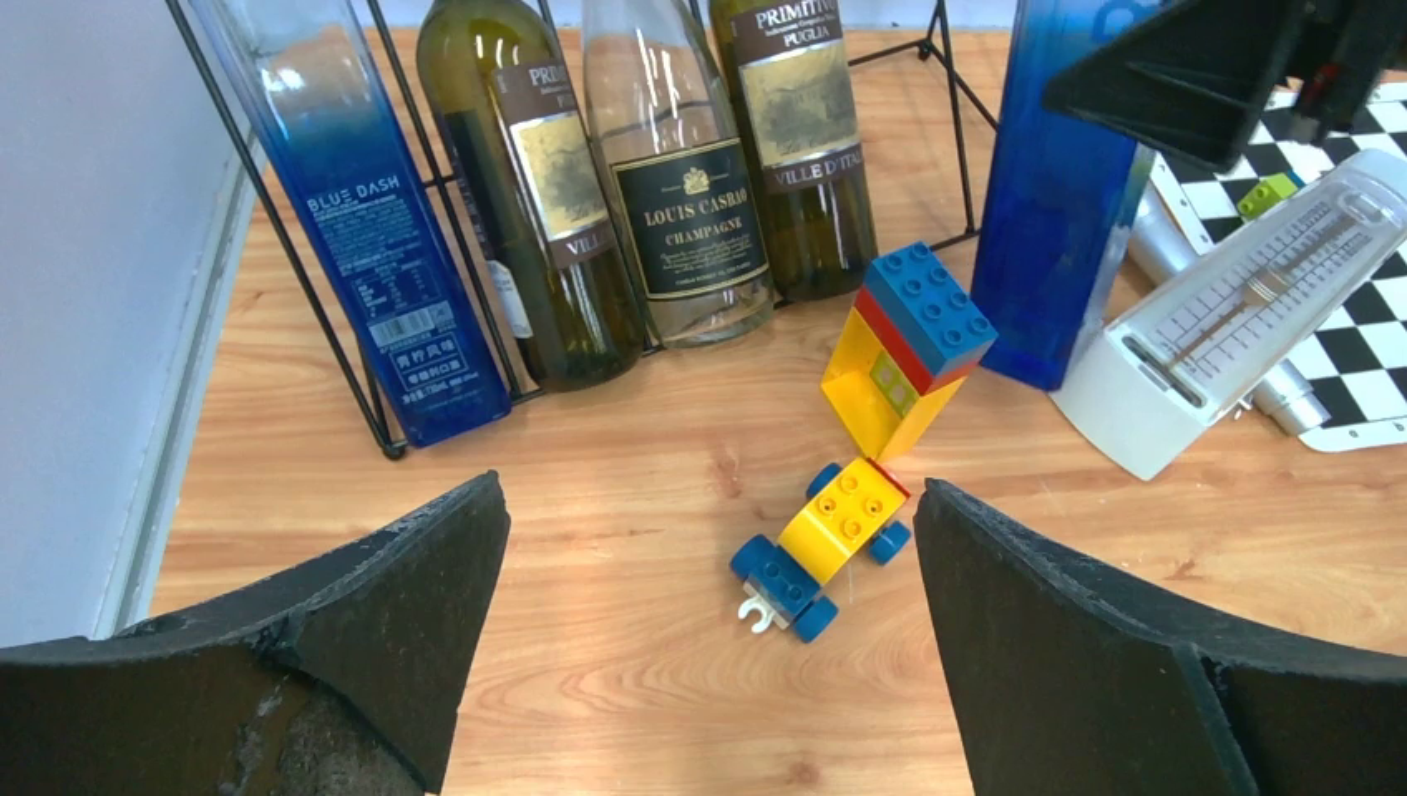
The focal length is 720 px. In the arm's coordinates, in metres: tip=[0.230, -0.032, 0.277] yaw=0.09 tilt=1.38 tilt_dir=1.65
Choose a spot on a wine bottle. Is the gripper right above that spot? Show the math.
Wine bottle: at (495, 78)
Going straight down, the gripper lands at: (689, 674)
Offset right in the picture: about -0.104 m
Offset up in the picture: about 0.252 m
Picture right, in the arm's axes = (cos(yaw), sin(yaw)) = (cos(0.09), sin(0.09)) = (0.996, 0.090)
Picture up, in the arm's axes = (-sin(yaw), cos(yaw)) = (-0.090, 0.996)
Move = offset right * picture right + offset up * picture up = -0.104 * (0.996, 0.090) + 0.252 * (-0.090, 0.996) = (-0.126, 0.242) m
New position = tip + move = (0.230, -0.032) + (-0.126, 0.242) = (0.104, 0.210) m
Length of the move = sqrt((-0.126)^2 + 0.242^2) = 0.273 m
Lined up (within 0.02 m)? 0.273 >= 0.02, so no
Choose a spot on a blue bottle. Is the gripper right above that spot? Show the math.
Blue bottle: at (291, 45)
Going straight down, the gripper lands at: (689, 674)
Offset right in the picture: about -0.187 m
Offset up in the picture: about 0.237 m
Picture right, in the arm's axes = (cos(yaw), sin(yaw)) = (cos(0.09), sin(0.09)) = (0.996, 0.090)
Picture up, in the arm's axes = (-sin(yaw), cos(yaw)) = (-0.090, 0.996)
Move = offset right * picture right + offset up * picture up = -0.187 * (0.996, 0.090) + 0.237 * (-0.090, 0.996) = (-0.208, 0.219) m
New position = tip + move = (0.230, -0.032) + (-0.208, 0.219) = (0.022, 0.187) m
Length of the move = sqrt((-0.208)^2 + 0.219^2) = 0.302 m
Lined up (within 0.02 m)? 0.302 >= 0.02, so no
